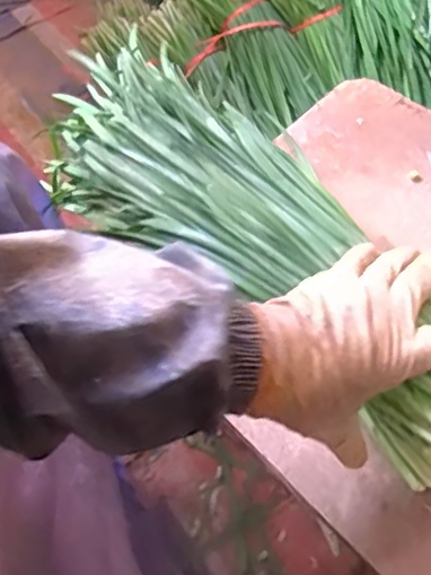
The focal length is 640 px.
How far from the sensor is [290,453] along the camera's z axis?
19.40 inches

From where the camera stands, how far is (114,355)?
0.318 meters

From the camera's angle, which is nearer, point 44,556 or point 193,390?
point 193,390

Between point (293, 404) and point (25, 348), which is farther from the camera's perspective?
point (293, 404)

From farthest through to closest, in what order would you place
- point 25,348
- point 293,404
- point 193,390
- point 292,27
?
point 292,27
point 293,404
point 193,390
point 25,348

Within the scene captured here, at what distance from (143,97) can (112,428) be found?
1.239 feet

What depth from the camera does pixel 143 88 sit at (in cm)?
60.3

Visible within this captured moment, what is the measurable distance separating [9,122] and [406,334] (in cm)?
91.5

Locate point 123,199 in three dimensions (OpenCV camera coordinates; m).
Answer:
(-0.081, -0.078, 0.560)

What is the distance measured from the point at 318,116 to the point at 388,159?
0.284 feet

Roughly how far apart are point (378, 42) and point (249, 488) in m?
0.611

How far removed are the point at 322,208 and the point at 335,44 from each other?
506 millimetres

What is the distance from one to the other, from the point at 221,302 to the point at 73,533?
21.6 cm

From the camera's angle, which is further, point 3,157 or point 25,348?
point 3,157

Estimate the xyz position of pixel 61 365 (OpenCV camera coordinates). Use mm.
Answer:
(-72, 35, 312)

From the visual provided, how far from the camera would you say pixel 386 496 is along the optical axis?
1.559 ft

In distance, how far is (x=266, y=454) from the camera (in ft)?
1.622

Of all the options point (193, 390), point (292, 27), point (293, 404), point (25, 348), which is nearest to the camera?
point (25, 348)

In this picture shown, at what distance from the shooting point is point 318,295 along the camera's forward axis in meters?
0.399

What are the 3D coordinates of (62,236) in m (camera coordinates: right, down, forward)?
(-0.080, -0.027, 0.336)

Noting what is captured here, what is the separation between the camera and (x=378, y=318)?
15.69 inches

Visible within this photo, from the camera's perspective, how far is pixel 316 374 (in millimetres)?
372

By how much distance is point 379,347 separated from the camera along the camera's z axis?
392mm
